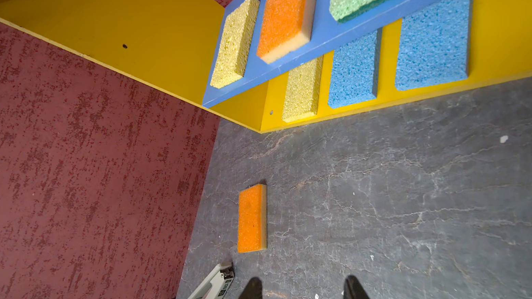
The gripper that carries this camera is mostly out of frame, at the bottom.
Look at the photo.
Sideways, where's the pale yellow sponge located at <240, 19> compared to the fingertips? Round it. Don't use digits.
Nine centimetres left.

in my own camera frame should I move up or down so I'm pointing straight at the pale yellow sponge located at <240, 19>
Up.

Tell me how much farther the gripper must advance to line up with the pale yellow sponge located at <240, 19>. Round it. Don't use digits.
Thirty-four centimetres.

